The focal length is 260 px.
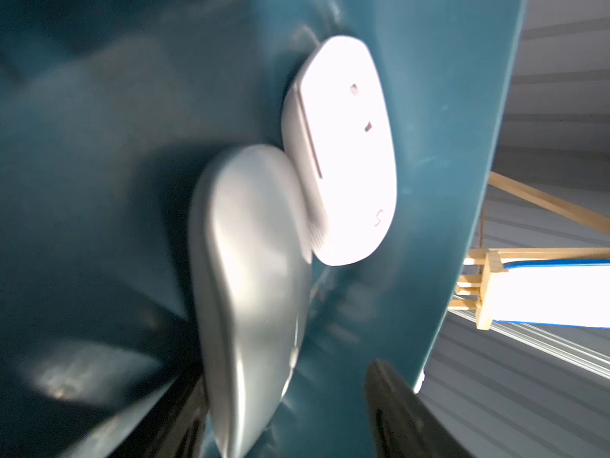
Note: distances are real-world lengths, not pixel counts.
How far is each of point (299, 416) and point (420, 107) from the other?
0.14 metres

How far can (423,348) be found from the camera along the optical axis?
13.1cm

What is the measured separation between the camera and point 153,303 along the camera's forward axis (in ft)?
0.25

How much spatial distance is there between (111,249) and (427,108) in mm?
131

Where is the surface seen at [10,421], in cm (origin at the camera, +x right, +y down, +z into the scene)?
(-7.2, 4.4, 5.6)

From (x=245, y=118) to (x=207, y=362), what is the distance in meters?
0.08

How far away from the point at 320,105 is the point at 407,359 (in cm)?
11.5

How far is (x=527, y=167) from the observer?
48.9 centimetres

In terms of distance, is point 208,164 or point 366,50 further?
point 366,50

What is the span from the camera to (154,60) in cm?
6.2

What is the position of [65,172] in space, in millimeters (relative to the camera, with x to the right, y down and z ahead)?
(-55, -12, 54)

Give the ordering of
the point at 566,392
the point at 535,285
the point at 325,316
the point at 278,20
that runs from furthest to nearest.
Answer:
the point at 566,392, the point at 535,285, the point at 325,316, the point at 278,20

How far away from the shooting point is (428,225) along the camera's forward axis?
152mm

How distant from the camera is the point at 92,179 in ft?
0.19

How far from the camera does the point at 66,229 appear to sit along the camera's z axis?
0.185ft

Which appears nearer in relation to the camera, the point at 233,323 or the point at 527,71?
the point at 233,323

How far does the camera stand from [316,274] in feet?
0.50
